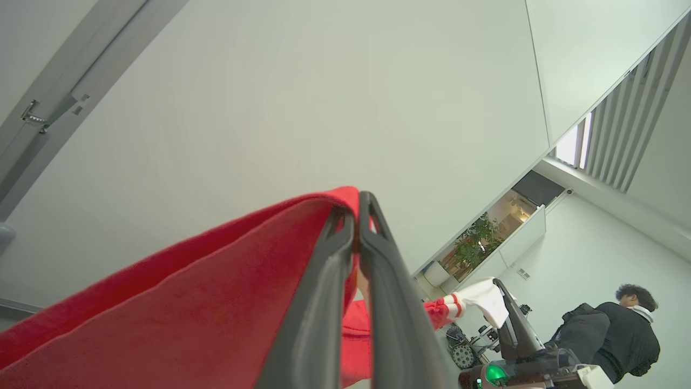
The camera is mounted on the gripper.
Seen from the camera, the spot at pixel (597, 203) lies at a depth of 116.0 inches.
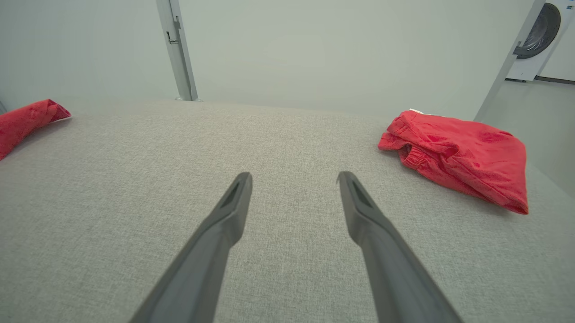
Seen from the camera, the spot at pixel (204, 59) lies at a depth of 26.3 inches.
